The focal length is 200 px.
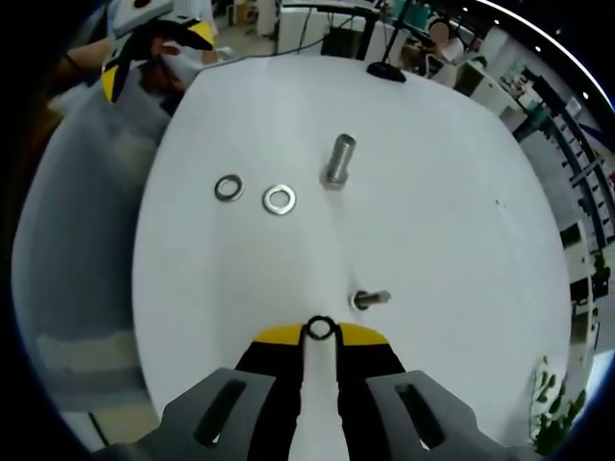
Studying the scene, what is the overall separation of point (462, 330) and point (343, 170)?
245 millimetres

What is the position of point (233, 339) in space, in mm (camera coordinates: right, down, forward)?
(-74, 96, 158)

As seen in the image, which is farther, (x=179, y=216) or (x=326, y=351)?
(x=179, y=216)

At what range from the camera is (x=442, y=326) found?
0.185m

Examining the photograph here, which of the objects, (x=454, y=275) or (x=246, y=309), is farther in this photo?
(x=454, y=275)

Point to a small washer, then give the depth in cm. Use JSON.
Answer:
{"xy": [319, 329], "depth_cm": 17.2}

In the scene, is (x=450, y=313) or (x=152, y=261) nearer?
(x=152, y=261)

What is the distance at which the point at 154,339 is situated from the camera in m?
0.141

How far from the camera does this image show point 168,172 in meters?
0.210

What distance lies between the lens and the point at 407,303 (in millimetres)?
190

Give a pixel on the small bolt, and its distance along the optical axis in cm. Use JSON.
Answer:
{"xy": [370, 299], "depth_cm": 15.2}

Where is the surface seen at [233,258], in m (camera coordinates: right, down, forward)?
(-0.078, 0.024, 0.186)

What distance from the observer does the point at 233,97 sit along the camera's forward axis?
278 millimetres

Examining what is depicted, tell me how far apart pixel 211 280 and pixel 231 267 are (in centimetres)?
2.4

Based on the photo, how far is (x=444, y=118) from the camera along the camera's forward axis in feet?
1.153

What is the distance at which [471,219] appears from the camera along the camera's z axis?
0.247m

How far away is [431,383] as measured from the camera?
48 mm

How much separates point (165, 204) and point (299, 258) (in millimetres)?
174

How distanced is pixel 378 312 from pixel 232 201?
19.1cm
